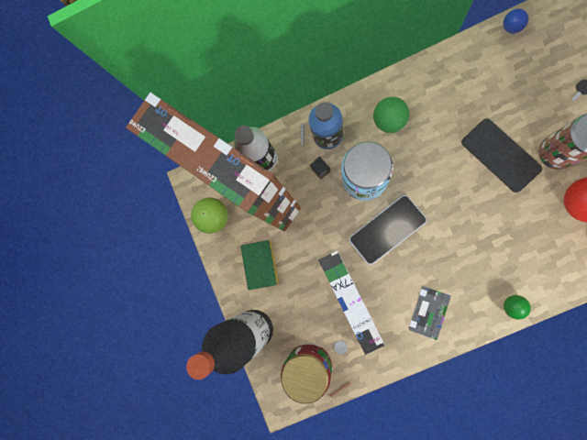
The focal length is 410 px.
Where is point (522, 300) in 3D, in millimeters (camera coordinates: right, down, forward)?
(394, 138, 709)

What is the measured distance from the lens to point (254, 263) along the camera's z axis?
0.79 meters

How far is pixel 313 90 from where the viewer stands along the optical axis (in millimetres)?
1294

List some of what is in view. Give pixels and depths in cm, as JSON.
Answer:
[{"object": "ball", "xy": [516, 307], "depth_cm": 70.5}, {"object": "card", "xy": [429, 313], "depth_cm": 76.2}, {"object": "sponge", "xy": [259, 265], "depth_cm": 78.9}, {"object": "phone", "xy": [502, 155], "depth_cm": 76.8}]

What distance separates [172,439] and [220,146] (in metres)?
1.61

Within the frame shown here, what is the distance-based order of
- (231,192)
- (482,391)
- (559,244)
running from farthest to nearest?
1. (482,391)
2. (559,244)
3. (231,192)

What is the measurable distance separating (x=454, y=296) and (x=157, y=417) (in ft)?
4.86

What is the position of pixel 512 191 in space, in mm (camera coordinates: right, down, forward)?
(406, -54, 765)

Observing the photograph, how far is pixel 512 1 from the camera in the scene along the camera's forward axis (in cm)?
172.7

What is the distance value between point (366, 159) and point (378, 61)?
0.74 metres

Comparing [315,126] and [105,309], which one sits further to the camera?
[105,309]

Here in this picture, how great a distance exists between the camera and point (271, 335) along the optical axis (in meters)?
0.79

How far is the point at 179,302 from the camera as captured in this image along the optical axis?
1.78 metres

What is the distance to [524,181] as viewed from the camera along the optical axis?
2.485ft

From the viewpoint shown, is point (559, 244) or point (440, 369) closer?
point (559, 244)

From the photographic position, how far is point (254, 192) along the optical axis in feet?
1.69

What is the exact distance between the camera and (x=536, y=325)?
5.182 ft

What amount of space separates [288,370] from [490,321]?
376 millimetres
